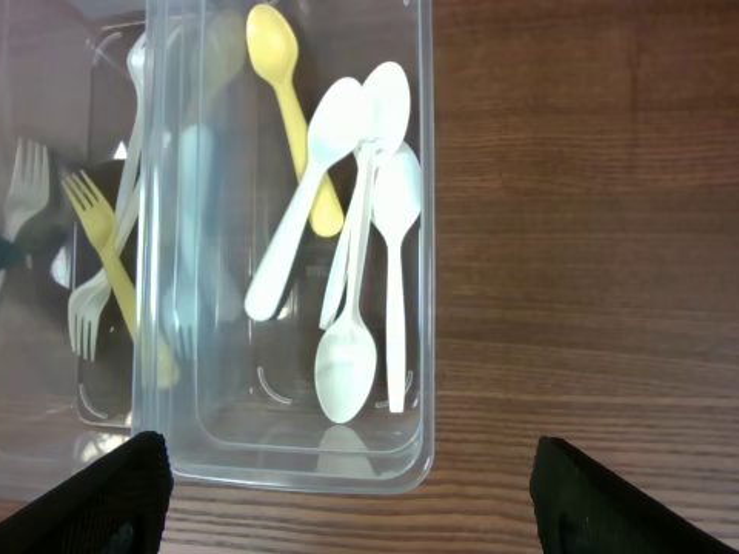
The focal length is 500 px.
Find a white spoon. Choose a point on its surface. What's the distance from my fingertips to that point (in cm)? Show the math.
Where the fingertips would meet: at (348, 459), depth: about 9.5 cm
White spoon: at (339, 125), depth: about 30.4 cm
Forward = object depth - fingertip depth = 30.4 - 9.5 = 20.9 cm
Right of the fingertips: about -0.6 cm
Down from the fingertips: about -12.6 cm
Straight-line distance = sqrt(forward^2 + right^2 + down^2) = sqrt(20.9^2 + (-0.6)^2 + (-12.6)^2) = 24.4 cm
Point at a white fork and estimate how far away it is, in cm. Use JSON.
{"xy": [26, 200], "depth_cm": 37.2}
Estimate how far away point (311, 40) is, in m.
0.34
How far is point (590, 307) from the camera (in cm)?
28.9
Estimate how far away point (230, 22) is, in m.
0.35
